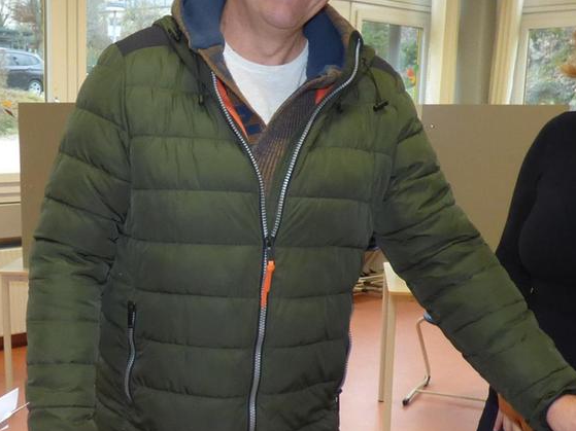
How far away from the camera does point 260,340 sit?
1.15m

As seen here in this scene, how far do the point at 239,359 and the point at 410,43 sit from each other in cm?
642

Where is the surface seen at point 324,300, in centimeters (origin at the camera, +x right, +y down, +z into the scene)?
(5, 12, 120)

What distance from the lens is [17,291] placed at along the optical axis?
4351 millimetres

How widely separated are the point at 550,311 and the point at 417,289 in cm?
39

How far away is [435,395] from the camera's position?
4198 millimetres

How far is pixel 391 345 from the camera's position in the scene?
3.81m

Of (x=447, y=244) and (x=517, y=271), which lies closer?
(x=447, y=244)

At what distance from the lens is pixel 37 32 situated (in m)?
4.64

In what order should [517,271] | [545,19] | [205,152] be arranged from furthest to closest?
[545,19] → [517,271] → [205,152]

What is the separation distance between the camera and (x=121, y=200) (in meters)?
1.12

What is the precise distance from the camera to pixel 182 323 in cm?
112

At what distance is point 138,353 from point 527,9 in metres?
6.82

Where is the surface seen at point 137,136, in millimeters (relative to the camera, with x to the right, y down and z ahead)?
(-202, -106, 1104)

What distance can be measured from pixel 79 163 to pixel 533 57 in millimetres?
6810

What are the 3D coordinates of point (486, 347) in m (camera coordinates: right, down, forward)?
(0.29, 0.20, 1.29)

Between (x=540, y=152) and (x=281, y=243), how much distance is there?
77 centimetres

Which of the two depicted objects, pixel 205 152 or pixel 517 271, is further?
pixel 517 271

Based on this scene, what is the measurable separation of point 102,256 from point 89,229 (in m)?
0.05

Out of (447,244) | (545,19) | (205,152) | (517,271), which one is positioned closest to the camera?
(205,152)

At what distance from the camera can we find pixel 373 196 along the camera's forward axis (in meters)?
1.27

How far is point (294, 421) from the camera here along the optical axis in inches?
47.3

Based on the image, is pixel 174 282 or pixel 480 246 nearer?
pixel 174 282
